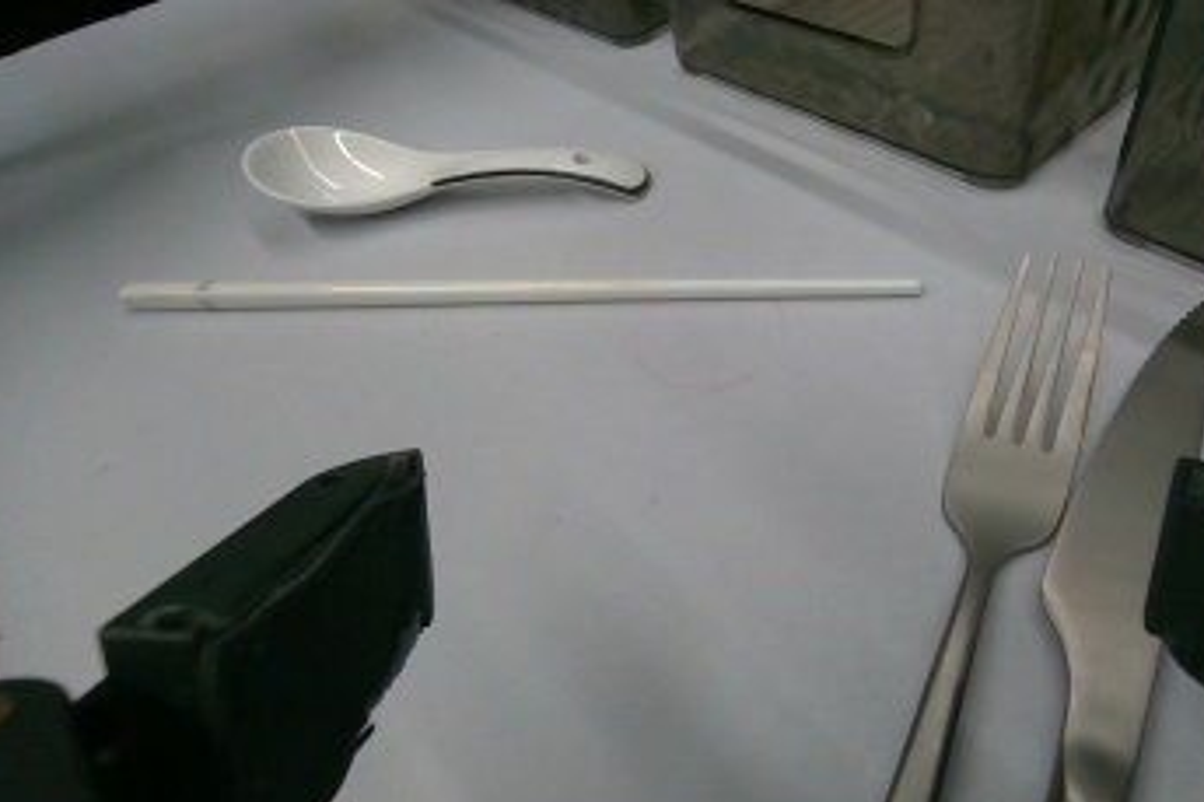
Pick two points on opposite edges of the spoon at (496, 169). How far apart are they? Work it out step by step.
Real size: about 13.3 cm
Edges: (246, 169), (645, 169)
Size in pixels = 645 - 246 = 399 px
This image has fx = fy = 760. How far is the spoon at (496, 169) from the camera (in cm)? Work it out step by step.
Depth = focal length * real size / size in pixels = 760 * 13.3 / 399 = 25.3 cm
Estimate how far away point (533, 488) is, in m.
0.174
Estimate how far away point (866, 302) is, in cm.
19.4
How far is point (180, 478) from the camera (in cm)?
19.3
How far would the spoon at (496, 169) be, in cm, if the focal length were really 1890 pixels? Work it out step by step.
Depth = focal length * real size / size in pixels = 1890 * 13.3 / 399 = 63.0 cm
